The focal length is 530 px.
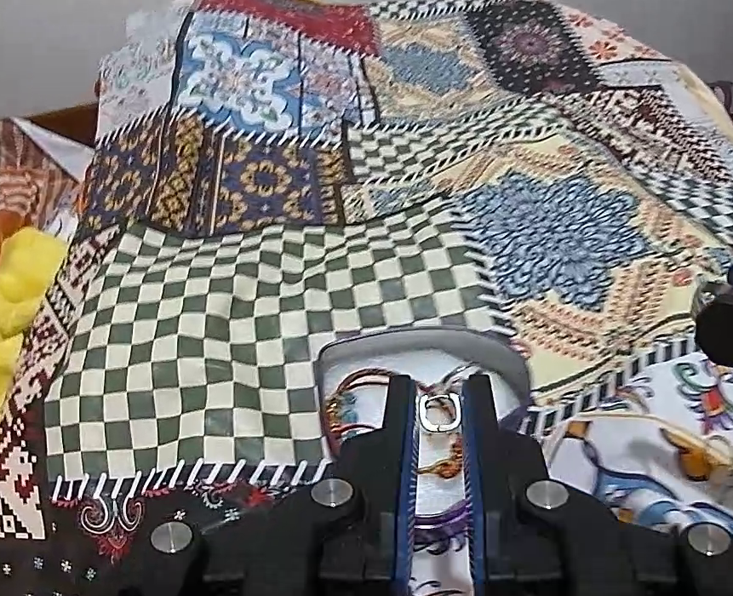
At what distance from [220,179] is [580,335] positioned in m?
0.302

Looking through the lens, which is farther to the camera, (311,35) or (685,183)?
(311,35)

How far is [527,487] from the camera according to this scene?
0.080 meters

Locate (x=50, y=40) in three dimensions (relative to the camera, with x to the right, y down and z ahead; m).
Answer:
(-0.898, -0.668, 1.115)

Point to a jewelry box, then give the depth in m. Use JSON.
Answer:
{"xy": [494, 353], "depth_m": 0.247}

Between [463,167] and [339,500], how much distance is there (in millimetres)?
352

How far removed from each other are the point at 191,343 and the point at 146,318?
0.036 meters

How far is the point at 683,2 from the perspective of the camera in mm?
1298

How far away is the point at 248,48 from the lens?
49.2cm

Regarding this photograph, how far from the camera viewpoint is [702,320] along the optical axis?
0.355 feet

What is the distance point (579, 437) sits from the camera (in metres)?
0.227

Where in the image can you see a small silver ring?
(440, 404)

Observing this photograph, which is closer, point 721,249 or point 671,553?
point 671,553

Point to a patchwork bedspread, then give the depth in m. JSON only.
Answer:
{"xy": [528, 224], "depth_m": 0.335}

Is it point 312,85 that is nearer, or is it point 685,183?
point 685,183

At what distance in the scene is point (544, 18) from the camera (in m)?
0.666

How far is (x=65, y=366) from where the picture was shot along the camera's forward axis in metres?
0.266

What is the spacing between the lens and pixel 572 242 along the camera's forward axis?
0.324 m

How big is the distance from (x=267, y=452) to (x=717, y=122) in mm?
666

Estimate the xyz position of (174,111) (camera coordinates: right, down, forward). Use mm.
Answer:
(-175, -160, 422)

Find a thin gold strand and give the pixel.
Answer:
[638,417]
